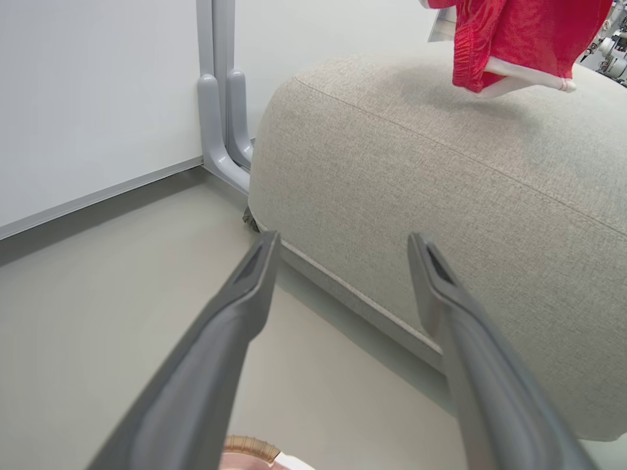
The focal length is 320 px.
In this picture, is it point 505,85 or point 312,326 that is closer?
point 505,85

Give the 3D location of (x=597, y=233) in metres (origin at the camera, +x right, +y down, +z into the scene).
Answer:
(0.234, -0.001, 0.242)

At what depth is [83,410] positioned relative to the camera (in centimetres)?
37.2

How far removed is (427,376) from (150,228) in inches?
20.86

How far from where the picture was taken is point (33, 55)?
37.4cm

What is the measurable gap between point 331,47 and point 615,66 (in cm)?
293.2

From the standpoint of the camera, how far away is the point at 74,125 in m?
0.451

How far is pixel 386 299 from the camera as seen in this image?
1.259 feet

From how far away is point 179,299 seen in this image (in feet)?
1.635

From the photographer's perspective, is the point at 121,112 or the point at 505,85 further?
the point at 121,112

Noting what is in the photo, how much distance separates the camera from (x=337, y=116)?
0.341 m

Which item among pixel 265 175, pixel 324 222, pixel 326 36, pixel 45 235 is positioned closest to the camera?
pixel 324 222

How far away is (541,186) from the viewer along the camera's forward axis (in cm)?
26.2

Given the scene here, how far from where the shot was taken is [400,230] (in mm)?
324

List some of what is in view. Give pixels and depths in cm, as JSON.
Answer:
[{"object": "garment", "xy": [518, 39], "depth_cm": 26.7}, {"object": "grey post", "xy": [217, 99], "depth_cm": 59.6}, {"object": "seat", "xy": [503, 195], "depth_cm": 27.0}]

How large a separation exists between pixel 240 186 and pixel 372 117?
36.7 centimetres

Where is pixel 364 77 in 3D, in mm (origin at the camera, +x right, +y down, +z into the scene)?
(60, -182, 356)

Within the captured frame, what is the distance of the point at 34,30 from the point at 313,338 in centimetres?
52.5
